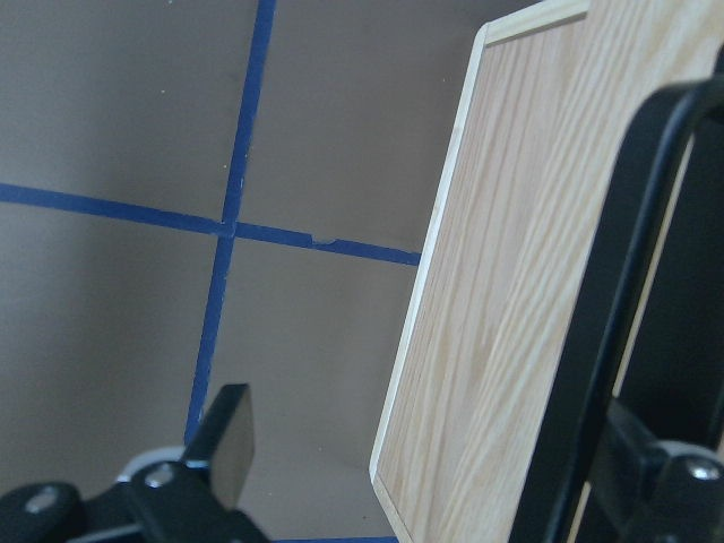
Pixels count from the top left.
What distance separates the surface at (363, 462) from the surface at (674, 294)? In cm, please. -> around 29.8 cm
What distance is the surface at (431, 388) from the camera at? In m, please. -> around 0.323 m
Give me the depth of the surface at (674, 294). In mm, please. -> around 132 mm
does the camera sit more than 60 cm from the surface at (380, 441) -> no
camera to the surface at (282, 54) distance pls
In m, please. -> around 0.310 m
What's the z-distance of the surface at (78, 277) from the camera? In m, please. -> around 0.305 m
